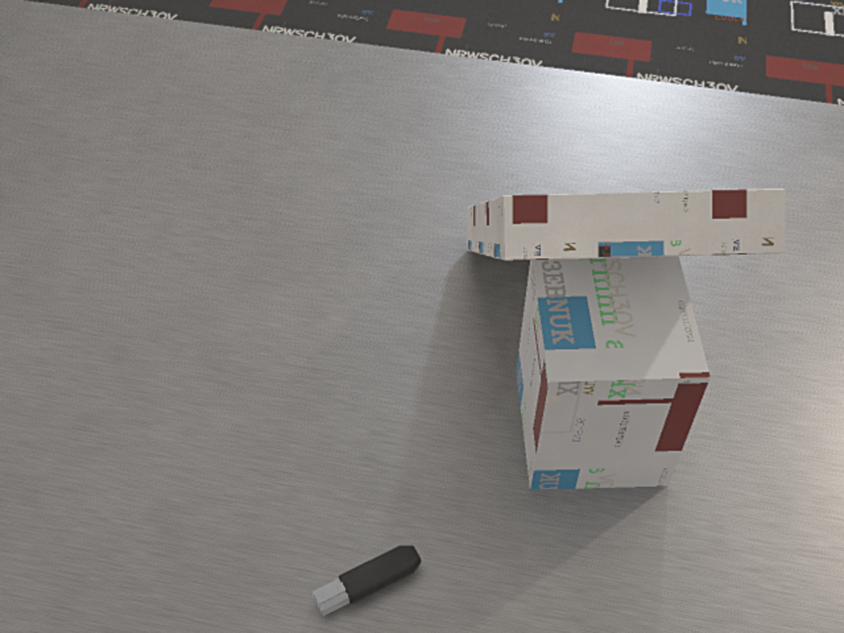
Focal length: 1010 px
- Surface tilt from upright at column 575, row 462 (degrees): 0
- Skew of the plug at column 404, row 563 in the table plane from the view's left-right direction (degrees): 28
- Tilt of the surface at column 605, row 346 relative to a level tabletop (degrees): 0
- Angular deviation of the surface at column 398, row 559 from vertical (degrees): 89
